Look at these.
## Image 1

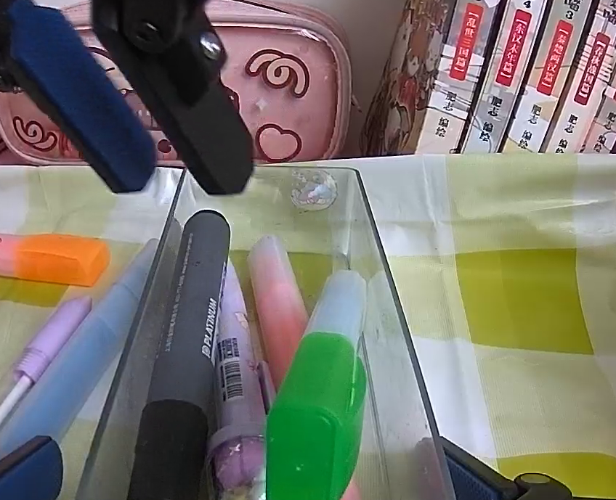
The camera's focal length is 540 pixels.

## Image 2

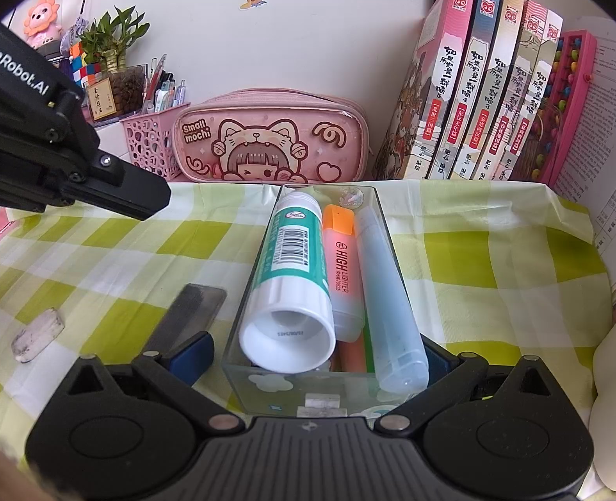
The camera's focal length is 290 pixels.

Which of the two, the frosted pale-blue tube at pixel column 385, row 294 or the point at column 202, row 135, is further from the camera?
The point at column 202, row 135.

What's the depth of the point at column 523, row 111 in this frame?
15.3 cm.

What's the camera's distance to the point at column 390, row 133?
30.7 cm.

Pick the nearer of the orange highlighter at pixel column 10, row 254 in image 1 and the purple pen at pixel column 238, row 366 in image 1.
The purple pen.

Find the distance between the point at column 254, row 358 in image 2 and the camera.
8.8 cm.

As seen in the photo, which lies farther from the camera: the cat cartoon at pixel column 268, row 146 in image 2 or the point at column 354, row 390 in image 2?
The cat cartoon at pixel column 268, row 146 in image 2.

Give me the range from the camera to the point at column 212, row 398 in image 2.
12.4 cm.

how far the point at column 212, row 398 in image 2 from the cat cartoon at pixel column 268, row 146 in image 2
24.8 cm.

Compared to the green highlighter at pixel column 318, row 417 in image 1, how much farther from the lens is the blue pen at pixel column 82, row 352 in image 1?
8.7 cm.

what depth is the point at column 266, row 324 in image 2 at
8.4 cm.

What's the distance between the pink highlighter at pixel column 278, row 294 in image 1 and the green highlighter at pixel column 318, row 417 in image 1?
11.2 cm.

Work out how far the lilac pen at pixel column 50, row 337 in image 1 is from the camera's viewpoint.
17.4 cm.

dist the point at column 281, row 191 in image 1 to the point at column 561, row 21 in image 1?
14.4 cm.

